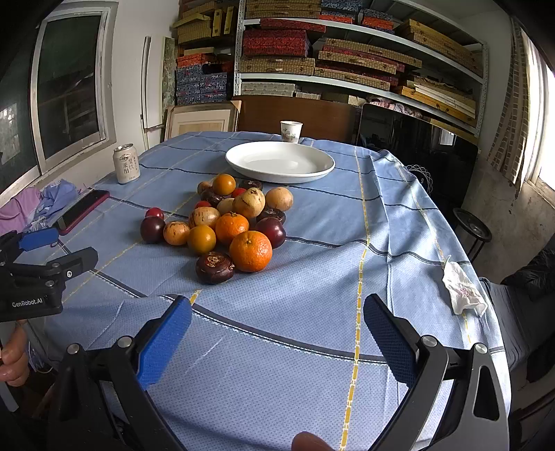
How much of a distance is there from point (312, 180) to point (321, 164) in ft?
0.36

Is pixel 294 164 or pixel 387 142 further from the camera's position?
pixel 387 142

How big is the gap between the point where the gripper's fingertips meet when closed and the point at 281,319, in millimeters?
73

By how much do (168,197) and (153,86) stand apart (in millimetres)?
1595

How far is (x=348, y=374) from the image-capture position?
14.7cm

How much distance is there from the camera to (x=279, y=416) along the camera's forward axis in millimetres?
115

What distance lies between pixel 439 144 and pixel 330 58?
3.113 ft

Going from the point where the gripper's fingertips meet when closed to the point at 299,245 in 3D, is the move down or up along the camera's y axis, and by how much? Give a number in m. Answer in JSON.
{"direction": "up", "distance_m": 0.024}

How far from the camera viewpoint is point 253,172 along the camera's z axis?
0.40 m

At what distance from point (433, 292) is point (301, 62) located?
5.033 ft

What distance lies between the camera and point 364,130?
1210 millimetres

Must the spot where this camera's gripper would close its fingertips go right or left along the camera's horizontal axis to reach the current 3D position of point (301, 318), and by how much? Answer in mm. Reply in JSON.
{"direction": "right", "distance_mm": 20}

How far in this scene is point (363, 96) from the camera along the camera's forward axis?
4.100ft

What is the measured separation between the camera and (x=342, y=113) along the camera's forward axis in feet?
4.10

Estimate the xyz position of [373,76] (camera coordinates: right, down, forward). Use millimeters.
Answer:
(658, -1124, 1079)

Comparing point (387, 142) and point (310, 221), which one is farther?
point (387, 142)

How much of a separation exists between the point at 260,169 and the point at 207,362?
1.403ft

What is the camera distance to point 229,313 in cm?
18.3

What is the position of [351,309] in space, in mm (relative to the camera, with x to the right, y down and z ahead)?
(76, 77, 207)

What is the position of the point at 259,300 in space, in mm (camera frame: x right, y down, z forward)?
(-19, 62, 199)

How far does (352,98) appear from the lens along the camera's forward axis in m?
1.23

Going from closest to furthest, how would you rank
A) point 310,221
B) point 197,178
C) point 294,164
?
point 310,221, point 197,178, point 294,164

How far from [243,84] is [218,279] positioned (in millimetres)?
1629

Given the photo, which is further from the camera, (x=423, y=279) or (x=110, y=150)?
(x=110, y=150)

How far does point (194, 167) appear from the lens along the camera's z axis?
1.617 ft

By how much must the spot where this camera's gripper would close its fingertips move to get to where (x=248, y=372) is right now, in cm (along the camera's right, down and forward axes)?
(-2.5, 7.0, 1.2)

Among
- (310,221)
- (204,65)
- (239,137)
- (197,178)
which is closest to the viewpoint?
(310,221)
